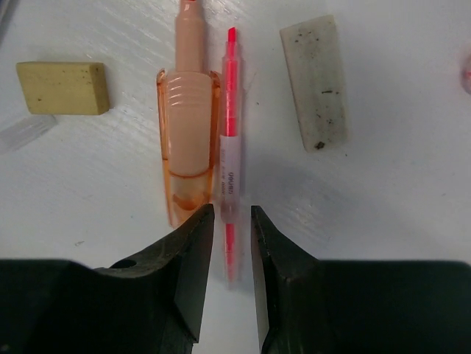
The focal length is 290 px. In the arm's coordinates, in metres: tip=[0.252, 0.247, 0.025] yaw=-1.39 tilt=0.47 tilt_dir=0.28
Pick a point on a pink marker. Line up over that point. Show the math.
Pink marker: at (229, 167)
Where the gripper would land: (231, 208)
Gap right in the picture ≈ 0.000 m
Gap up in the picture ≈ 0.023 m
Picture right, in the arm's axes = (cos(yaw), sin(yaw)) = (cos(-1.39), sin(-1.39)) = (0.180, -0.984)
Picture up, in the arm's axes = (-sin(yaw), cos(yaw)) = (0.984, 0.180)
Move = gap right × picture right + gap up × picture up = 0.000 × (0.180, -0.984) + 0.023 × (0.984, 0.180) = (0.023, 0.004) m
Goal = tip + move = (0.252, 0.247) + (0.023, 0.004) = (0.275, 0.251) m
Distance to move = √(0.023² + 0.004²) = 0.023 m
Lined up to begin with (within 0.02 m)? 0.023 ≥ 0.02, so no
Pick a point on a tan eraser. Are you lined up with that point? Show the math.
Tan eraser: at (56, 88)
Where the gripper would land: (231, 208)
Gap right in the picture ≈ -0.074 m
Gap up in the picture ≈ 0.061 m
Picture right, in the arm's axes = (cos(yaw), sin(yaw)) = (cos(-1.39), sin(-1.39)) = (0.180, -0.984)
Picture up, in the arm's axes = (-sin(yaw), cos(yaw)) = (0.984, 0.180)
Move = gap right × picture right + gap up × picture up = -0.074 × (0.180, -0.984) + 0.061 × (0.984, 0.180) = (0.047, 0.084) m
Goal = tip + move = (0.252, 0.247) + (0.047, 0.084) = (0.299, 0.331) m
Distance to move = √(0.047² + 0.084²) = 0.096 m
Lined up (within 0.02 m)? 0.096 ≥ 0.02, so no
